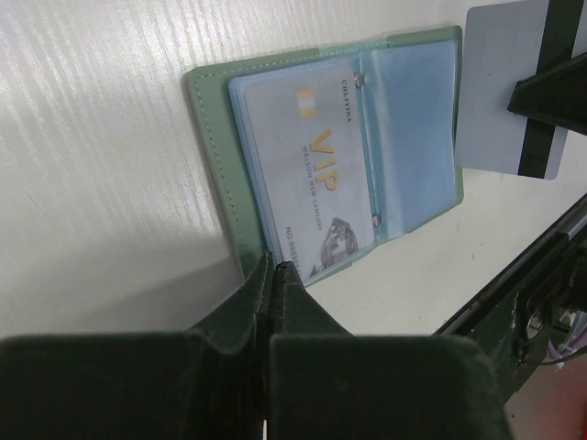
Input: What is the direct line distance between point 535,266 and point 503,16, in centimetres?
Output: Estimated: 24.5 centimetres.
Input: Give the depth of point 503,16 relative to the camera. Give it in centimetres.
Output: Roughly 17.9 centimetres.
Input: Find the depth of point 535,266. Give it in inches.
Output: I'd estimate 13.2 inches.
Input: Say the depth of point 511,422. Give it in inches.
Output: About 14.5 inches from the camera.
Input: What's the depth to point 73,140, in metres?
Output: About 0.110 metres.
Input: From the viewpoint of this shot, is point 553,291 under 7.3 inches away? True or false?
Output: false
